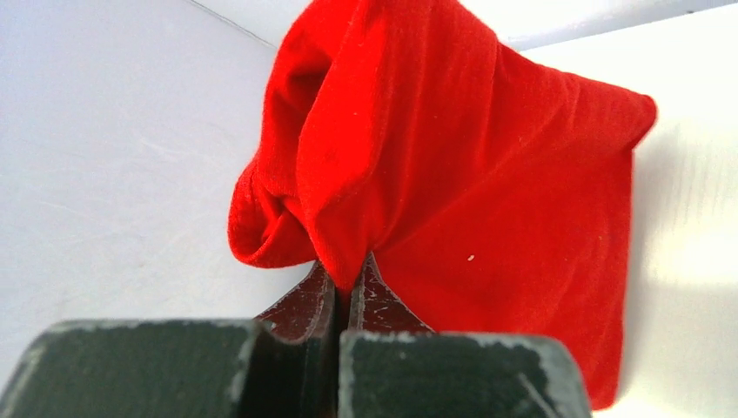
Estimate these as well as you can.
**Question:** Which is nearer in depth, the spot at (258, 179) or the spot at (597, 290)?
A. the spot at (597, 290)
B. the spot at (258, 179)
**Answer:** B

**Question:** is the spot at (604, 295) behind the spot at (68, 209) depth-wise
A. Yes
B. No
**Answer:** B

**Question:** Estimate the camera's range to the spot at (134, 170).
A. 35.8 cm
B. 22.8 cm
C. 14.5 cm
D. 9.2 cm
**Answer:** A

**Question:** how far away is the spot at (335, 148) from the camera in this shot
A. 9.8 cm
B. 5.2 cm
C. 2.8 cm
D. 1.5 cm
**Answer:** A

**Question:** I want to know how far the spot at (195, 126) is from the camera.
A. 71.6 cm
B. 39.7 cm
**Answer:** B

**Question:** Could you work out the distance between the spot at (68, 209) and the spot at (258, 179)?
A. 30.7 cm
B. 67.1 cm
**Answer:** A

